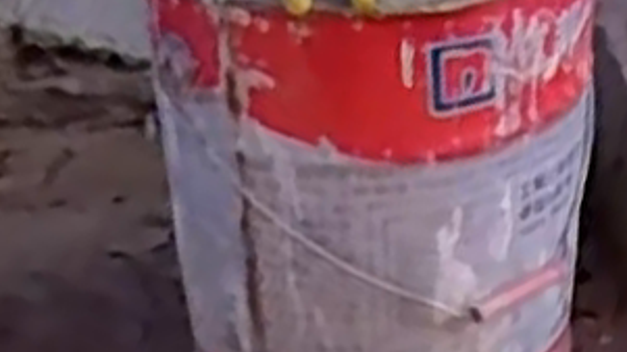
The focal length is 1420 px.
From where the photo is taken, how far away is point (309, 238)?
0.832 m

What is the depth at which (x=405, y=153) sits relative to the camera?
0.802m

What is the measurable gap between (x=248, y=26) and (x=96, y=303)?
1.438 ft

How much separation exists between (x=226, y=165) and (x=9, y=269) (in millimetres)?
448

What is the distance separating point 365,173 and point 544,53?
0.415 feet

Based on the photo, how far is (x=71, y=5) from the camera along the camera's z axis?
1.300m

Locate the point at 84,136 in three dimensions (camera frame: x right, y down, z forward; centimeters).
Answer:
(-20.8, -3.6, 131.8)

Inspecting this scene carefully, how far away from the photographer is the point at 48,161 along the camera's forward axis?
1.320m

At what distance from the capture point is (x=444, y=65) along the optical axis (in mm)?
785

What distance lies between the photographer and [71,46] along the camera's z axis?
130.8 cm

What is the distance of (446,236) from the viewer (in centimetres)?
83.9

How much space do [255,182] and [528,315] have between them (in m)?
0.203

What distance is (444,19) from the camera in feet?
2.516

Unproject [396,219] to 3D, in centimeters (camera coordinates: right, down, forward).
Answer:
(4.9, 2.5, 82.9)

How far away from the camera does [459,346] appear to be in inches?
34.45

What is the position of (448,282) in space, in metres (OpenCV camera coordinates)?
(0.081, 0.064, 0.853)

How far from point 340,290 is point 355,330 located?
1.21 inches

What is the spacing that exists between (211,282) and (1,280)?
0.360m
